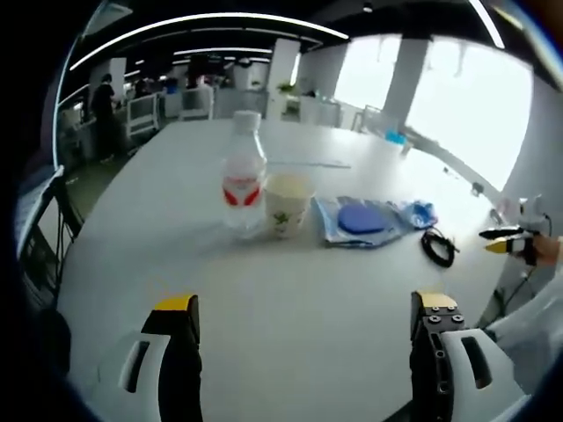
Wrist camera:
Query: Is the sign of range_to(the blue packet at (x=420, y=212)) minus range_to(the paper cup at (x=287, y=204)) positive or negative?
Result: positive
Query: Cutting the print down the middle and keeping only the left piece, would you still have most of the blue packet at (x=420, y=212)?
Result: no
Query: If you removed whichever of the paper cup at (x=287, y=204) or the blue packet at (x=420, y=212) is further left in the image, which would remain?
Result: the blue packet
